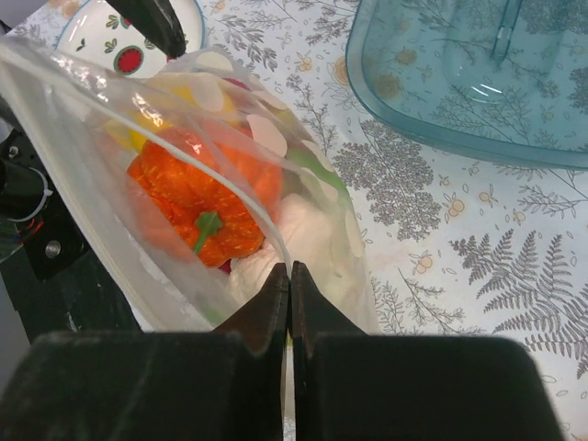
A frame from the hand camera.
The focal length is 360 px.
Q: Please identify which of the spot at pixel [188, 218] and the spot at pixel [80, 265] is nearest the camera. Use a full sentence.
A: In the depth comparison of the spot at pixel [188, 218] and the spot at pixel [80, 265], the closer one is the spot at pixel [188, 218].
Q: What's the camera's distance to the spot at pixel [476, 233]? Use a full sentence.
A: Looking through the camera, the spot at pixel [476, 233] is about 0.320 metres away.
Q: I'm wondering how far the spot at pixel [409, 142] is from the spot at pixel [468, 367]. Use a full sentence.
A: Measured in 3D, the distance from the spot at pixel [468, 367] to the spot at pixel [409, 142] is 0.345 metres.
